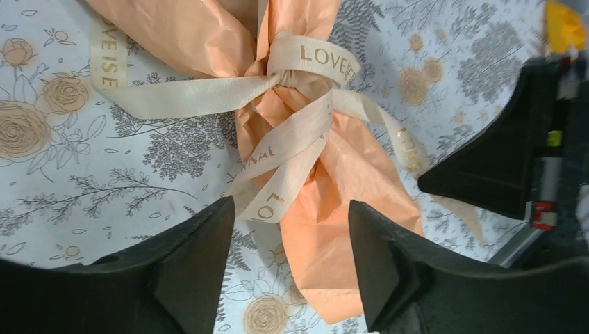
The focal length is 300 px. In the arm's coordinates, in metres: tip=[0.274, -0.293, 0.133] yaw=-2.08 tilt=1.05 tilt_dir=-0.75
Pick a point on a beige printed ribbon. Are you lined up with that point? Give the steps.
Beige printed ribbon: at (312, 65)
Going straight down, the gripper lands at: (258, 207)
Gap right in the picture ≈ 0.029 m
Gap up in the picture ≈ 0.098 m
Picture right, in the arm's axes = (cos(yaw), sin(yaw)) = (cos(-2.08), sin(-2.08)) = (-0.487, -0.873)
Picture up, in the arm's axes = (-sin(yaw), cos(yaw)) = (0.873, -0.487)
Move = gap right * picture right + gap up * picture up = 0.029 * (-0.487, -0.873) + 0.098 * (0.873, -0.487) = (0.071, -0.073) m
Goal = tip + move = (0.274, -0.293) + (0.071, -0.073) = (0.345, -0.366) m
Distance to move = sqrt(0.071^2 + (-0.073)^2) = 0.102 m
Lined up (within 0.02 m)? 0.102 >= 0.02, so no
